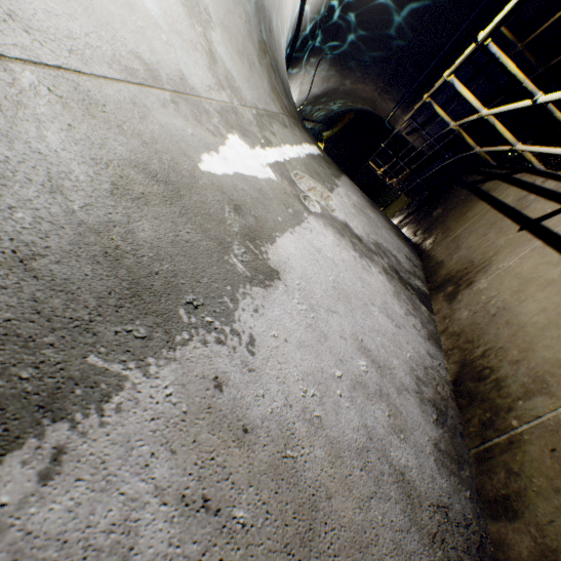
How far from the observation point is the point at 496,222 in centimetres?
284

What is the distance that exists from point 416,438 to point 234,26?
3496 millimetres

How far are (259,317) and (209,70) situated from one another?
2.01 metres

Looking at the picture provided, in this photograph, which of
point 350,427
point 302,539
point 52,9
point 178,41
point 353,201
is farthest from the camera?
point 353,201

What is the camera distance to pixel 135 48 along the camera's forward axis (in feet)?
5.29

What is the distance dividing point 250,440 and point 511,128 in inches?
299

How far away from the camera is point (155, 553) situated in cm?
57

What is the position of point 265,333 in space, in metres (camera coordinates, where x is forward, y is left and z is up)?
(1.10, 0.05, -0.18)

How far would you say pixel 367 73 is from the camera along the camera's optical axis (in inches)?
321

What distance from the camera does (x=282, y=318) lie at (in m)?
1.22

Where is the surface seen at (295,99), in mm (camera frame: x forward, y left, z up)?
(8627, -429, 4866)

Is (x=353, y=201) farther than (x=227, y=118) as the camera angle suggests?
Yes

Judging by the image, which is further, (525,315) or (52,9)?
(525,315)

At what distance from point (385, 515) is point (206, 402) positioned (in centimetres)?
61

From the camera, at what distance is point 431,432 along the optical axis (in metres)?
1.39

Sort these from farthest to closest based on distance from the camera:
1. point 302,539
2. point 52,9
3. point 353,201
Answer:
point 353,201 → point 52,9 → point 302,539

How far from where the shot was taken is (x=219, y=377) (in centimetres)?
87

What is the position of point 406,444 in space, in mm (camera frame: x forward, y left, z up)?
(1219, -471, -607)

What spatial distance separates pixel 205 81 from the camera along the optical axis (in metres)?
2.15

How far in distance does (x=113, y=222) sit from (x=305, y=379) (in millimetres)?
756

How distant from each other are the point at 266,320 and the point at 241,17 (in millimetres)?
3326

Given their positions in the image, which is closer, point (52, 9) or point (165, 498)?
point (165, 498)

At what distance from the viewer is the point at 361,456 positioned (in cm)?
103
